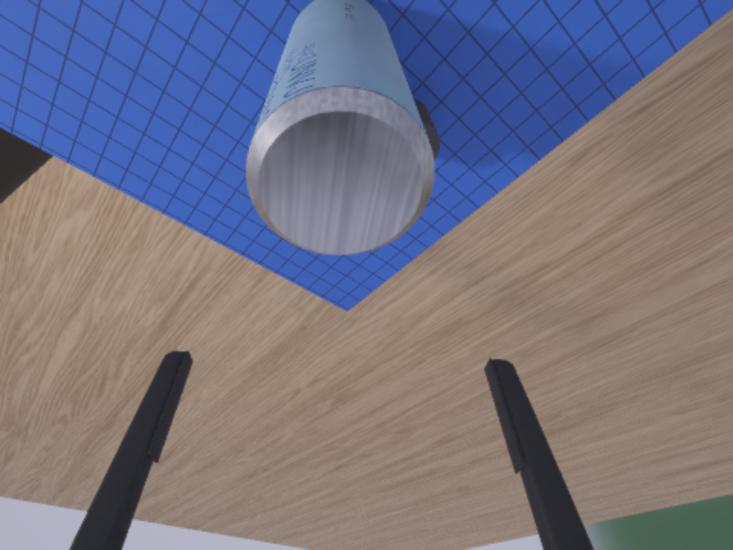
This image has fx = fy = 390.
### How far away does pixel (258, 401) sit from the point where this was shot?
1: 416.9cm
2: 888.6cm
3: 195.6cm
3

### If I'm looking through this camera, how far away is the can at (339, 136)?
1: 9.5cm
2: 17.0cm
1

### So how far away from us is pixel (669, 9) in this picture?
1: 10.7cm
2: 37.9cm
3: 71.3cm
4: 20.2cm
4

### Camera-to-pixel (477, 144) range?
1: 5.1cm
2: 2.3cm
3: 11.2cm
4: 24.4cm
4

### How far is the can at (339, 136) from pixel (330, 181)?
1.3cm

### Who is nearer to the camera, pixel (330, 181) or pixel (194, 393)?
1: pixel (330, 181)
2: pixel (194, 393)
1

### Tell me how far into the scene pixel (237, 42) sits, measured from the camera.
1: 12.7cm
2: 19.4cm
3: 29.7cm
2

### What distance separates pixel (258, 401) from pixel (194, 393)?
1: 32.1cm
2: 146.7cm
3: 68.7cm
1

